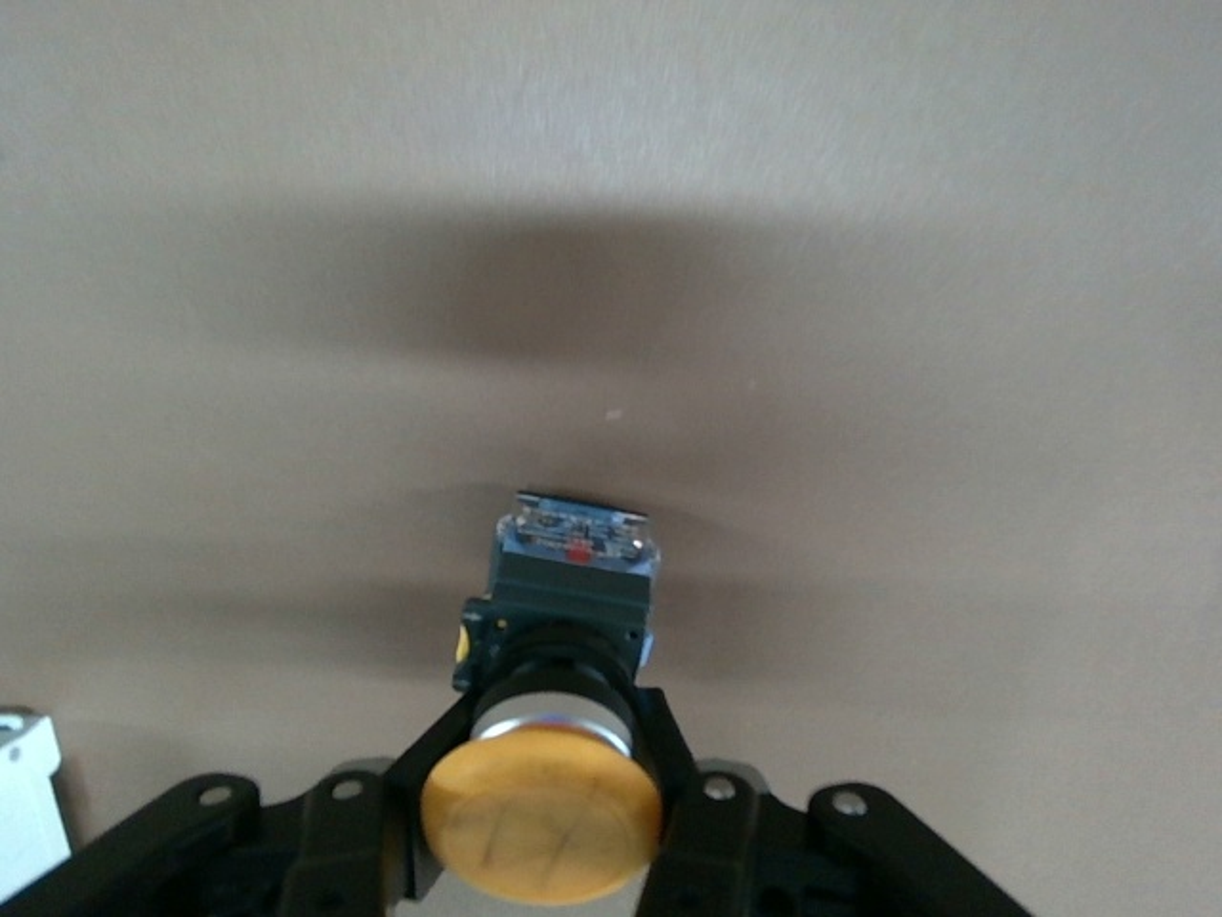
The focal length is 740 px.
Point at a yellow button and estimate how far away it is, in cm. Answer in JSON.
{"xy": [537, 812], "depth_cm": 11.6}
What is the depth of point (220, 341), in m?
0.17
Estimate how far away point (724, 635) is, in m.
0.20
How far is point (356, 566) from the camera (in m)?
0.19
